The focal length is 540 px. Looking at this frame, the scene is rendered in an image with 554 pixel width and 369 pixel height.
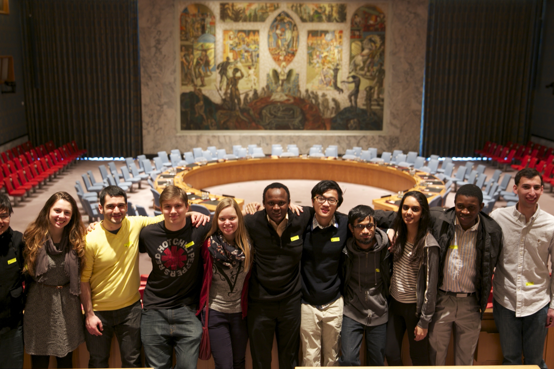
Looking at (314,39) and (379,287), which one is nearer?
(379,287)

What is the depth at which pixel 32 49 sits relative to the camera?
60.5 feet

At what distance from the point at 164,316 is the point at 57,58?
17.2 metres

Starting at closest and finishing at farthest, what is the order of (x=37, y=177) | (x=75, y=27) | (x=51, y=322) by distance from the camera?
(x=51, y=322) < (x=37, y=177) < (x=75, y=27)

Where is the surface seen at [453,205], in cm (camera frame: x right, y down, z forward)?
(477, 56, 1490)

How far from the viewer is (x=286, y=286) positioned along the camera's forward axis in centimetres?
386

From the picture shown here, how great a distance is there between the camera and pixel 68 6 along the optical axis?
721 inches

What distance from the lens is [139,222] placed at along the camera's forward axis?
3.93 m

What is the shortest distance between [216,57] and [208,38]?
0.68 metres

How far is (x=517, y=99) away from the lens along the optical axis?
65.9ft

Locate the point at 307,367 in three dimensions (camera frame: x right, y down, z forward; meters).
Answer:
(0.19, 1.13, 3.35)

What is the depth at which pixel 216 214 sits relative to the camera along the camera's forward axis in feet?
12.4

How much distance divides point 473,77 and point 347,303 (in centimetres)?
1789

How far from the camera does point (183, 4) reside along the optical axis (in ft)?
60.3

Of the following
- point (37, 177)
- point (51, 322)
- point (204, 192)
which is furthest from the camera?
point (37, 177)

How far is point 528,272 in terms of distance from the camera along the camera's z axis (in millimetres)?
3919

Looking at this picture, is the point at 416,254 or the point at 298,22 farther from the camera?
the point at 298,22

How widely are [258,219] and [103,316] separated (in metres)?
1.28

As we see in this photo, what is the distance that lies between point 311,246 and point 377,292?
564 millimetres

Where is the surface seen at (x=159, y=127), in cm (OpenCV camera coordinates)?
(-420, -203, 1936)

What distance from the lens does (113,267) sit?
3744 mm

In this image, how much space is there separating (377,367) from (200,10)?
668 inches
